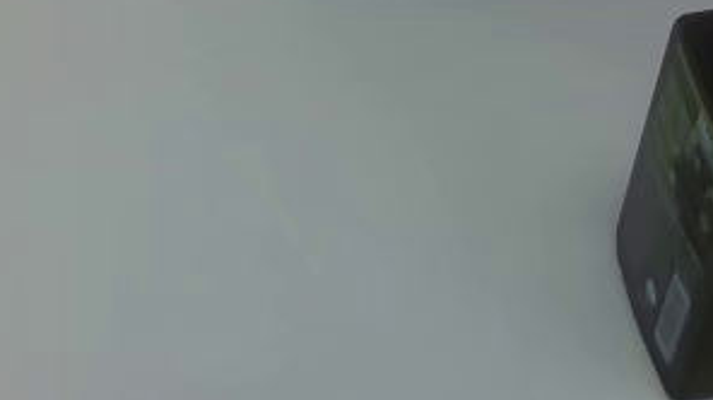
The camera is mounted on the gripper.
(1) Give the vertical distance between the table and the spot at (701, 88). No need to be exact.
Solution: Its height is 101 millimeters.
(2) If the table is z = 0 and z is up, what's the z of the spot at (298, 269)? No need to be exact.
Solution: Its height is 0 millimeters.
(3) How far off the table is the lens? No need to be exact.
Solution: It's 366 millimeters up.
